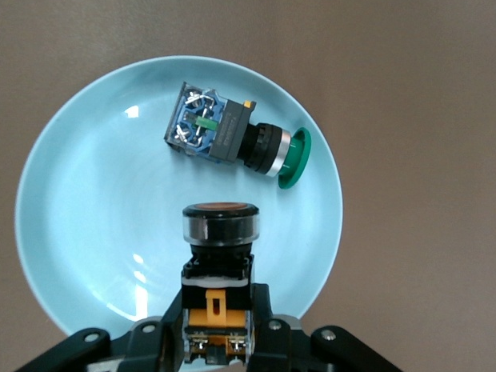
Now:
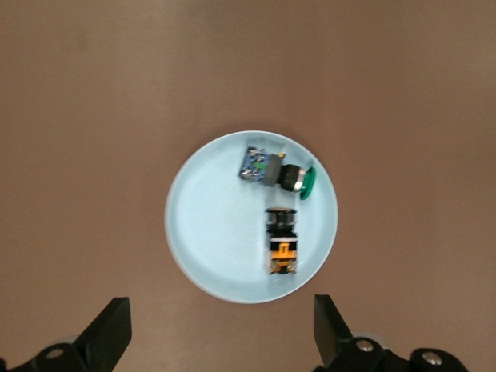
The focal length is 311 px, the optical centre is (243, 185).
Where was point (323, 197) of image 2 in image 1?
[319, 183]
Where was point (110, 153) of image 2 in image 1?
out of view
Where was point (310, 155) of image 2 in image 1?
[299, 107]
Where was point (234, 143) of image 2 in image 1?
[162, 80]
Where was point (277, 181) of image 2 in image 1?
[238, 153]
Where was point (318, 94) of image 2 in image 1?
[315, 3]
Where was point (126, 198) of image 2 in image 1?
out of view
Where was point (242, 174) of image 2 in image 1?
[172, 139]
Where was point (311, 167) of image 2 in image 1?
[301, 130]
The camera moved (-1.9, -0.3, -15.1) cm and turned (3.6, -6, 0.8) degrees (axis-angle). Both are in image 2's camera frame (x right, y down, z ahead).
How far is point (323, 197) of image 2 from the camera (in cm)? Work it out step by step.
Same point in image 1: (319, 183)
Lens distortion: small
Corrected for the turn = (319, 183) rotated by (-3.6, 6, -0.8) degrees = (355, 201)
Parallax in x = 355 - 323 = 32 px
Pixels from centre = 355 - 243 = 112 px
Depth = (focal length × move right - pixels from centre × move ahead) / parallax = (311 × (-1.9) - 112 × (-15.1)) / 32 = (-590.9 - (-1691.2)) / 32 = 1100.3 / 32 = 34.4 cm
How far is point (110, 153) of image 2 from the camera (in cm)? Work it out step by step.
Same point in image 1: out of view, so can't triangulate
Depth ≈ 32.6 cm
